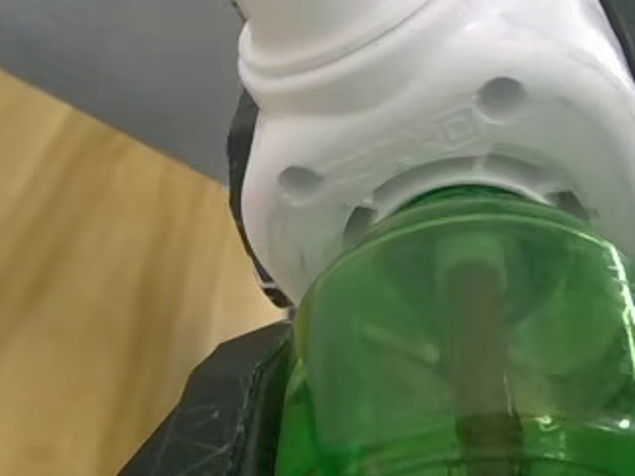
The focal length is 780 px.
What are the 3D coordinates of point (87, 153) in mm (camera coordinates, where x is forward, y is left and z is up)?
(529, 149, 54)

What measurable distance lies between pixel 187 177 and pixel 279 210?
479 millimetres

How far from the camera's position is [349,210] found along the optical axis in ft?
0.28

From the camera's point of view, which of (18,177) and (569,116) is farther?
(18,177)

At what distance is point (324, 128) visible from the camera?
0.09m

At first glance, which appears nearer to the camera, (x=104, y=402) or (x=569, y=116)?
(x=569, y=116)

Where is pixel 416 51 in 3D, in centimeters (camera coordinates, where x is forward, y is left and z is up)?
(8.2, -1.1, 2.0)

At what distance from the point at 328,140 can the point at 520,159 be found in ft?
0.07

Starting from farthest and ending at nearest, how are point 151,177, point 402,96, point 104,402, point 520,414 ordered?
point 151,177, point 104,402, point 402,96, point 520,414

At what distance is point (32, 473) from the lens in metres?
0.34

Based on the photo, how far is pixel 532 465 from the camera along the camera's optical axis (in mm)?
62

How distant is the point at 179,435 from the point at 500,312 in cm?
3.1

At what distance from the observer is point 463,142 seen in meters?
0.08

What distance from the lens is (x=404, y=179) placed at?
0.283 feet

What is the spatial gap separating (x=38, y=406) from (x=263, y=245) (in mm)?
310

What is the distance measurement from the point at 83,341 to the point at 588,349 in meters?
0.37

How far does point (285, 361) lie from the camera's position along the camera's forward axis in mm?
81

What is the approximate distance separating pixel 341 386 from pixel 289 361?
0.01 m

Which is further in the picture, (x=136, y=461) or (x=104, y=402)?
(x=104, y=402)

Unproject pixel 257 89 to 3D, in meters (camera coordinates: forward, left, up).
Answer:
(0.089, 0.007, 0.017)

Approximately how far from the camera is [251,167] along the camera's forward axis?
0.09 m

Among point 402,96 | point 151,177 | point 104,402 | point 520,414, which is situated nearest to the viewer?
point 520,414

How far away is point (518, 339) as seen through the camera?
6.7 cm
